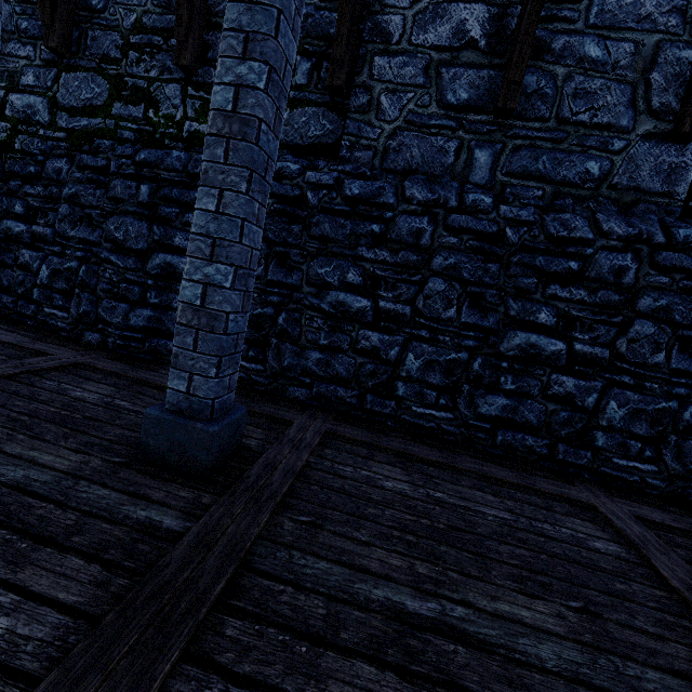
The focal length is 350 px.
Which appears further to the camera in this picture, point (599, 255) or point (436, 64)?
point (436, 64)

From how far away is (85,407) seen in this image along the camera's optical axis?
3.04 m

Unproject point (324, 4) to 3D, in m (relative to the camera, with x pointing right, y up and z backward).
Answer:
(-0.27, 4.33, -4.39)

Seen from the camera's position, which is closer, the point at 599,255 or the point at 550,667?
the point at 550,667

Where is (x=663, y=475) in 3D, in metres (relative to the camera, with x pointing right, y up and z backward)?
(3.45, -1.40, -3.76)

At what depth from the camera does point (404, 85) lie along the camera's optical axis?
13.9 ft

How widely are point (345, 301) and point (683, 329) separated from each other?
3.65 metres

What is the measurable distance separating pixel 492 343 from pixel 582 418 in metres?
1.26

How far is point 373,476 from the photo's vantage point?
2934 mm

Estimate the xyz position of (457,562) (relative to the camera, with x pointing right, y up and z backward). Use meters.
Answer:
(0.68, -1.32, -2.11)

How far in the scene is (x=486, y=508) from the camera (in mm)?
2809

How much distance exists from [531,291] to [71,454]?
445 centimetres

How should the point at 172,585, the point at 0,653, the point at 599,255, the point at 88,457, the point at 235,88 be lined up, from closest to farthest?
the point at 0,653 → the point at 172,585 → the point at 235,88 → the point at 88,457 → the point at 599,255

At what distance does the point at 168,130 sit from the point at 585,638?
6671 mm

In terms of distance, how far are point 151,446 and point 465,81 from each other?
198 inches

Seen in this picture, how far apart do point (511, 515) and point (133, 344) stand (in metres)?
4.78

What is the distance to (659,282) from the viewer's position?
12.0 feet

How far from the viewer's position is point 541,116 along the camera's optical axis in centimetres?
402

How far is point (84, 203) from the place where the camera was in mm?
4934

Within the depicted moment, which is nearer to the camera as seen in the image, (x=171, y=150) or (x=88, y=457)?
(x=88, y=457)

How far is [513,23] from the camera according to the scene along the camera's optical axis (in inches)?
157

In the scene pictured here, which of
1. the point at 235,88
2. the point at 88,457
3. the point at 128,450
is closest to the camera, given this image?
the point at 235,88

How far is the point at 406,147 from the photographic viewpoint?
4.30 metres
